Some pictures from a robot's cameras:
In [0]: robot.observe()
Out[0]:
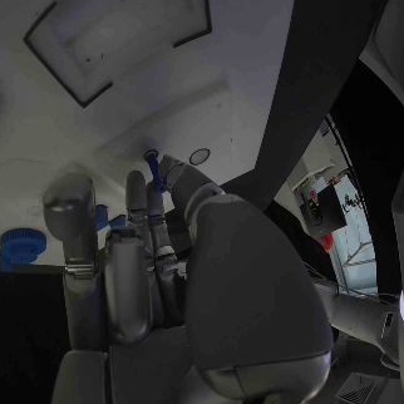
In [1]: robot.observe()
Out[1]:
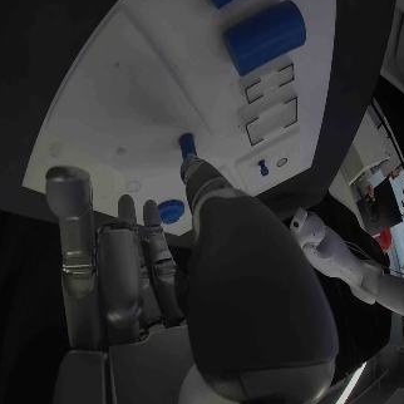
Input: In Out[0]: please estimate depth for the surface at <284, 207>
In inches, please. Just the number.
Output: 61
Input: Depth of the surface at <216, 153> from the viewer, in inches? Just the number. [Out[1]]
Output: 10
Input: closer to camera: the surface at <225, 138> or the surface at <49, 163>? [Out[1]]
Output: surface at <49, 163>
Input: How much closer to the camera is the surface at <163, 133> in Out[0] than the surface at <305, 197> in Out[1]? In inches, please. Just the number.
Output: 17
